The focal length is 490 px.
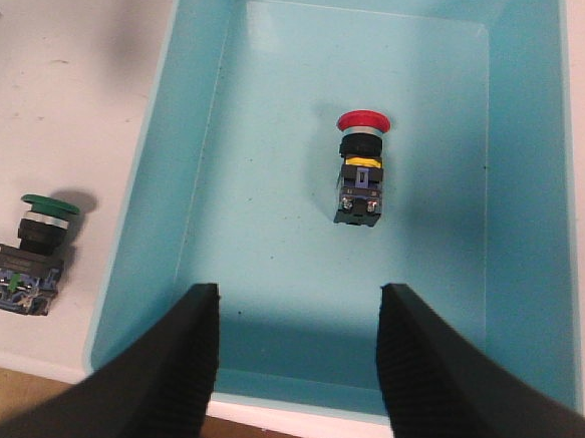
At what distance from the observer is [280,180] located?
365 mm

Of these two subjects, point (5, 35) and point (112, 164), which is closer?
point (112, 164)

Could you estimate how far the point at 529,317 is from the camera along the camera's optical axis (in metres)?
0.284

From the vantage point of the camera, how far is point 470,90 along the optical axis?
1.265 feet

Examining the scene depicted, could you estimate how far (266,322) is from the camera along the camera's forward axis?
1.112 ft

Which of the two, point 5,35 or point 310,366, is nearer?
point 310,366

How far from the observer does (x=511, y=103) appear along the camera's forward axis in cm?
34.4

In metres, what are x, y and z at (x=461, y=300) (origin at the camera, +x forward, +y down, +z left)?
(0.343, 0.056, -0.116)

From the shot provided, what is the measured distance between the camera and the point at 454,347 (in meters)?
0.085

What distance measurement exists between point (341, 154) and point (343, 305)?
0.342 feet

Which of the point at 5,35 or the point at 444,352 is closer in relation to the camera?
the point at 444,352

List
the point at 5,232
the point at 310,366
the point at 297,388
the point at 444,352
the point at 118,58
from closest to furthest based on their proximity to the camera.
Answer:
1. the point at 444,352
2. the point at 297,388
3. the point at 310,366
4. the point at 5,232
5. the point at 118,58

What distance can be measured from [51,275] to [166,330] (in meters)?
0.281

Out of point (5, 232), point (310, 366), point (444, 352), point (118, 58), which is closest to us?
point (444, 352)

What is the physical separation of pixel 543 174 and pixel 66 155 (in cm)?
32.6

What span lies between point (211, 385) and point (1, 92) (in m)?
0.380

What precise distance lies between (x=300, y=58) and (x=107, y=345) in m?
0.256

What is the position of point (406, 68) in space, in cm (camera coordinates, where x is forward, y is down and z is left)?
(39.1, -12.0, -9.1)

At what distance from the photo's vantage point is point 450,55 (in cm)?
39.4

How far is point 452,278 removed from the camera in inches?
13.66

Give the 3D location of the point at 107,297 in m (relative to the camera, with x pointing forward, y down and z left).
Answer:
(0.251, 0.039, 0.092)

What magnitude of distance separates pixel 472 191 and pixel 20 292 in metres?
0.315

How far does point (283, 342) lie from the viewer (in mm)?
336
